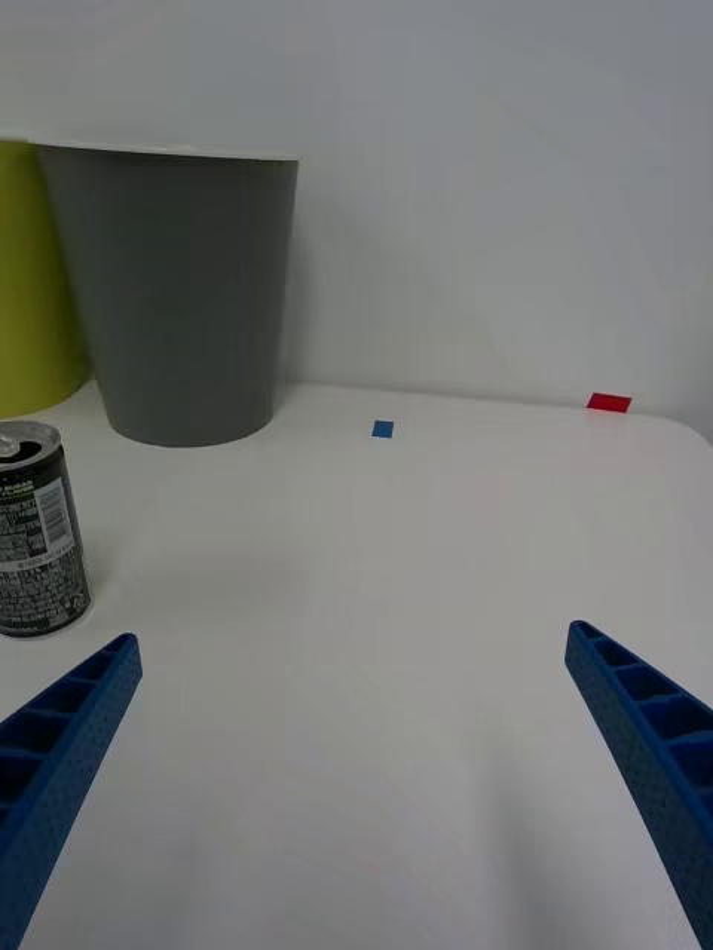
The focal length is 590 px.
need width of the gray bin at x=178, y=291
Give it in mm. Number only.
165

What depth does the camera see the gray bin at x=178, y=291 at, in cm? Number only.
44

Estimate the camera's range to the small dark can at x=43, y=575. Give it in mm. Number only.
290

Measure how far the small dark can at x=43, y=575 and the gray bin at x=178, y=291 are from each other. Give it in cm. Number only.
24

